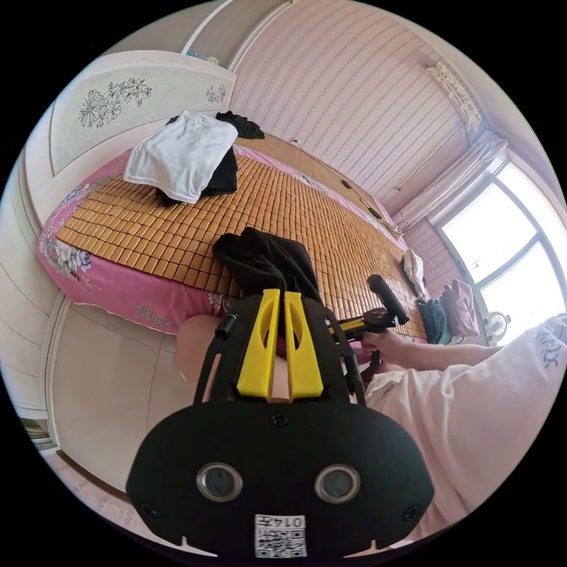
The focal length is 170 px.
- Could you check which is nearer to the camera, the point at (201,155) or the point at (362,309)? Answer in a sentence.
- Of the point at (201,155) and the point at (362,309), the lower depth value goes to the point at (201,155).
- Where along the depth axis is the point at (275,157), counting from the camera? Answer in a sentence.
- The depth of the point at (275,157) is 1080 millimeters.
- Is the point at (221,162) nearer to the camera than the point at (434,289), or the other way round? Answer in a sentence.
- Between the point at (434,289) and the point at (221,162), the one closer to the camera is the point at (221,162).
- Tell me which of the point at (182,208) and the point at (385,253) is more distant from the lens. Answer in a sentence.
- Between the point at (182,208) and the point at (385,253), the more distant from the lens is the point at (385,253).
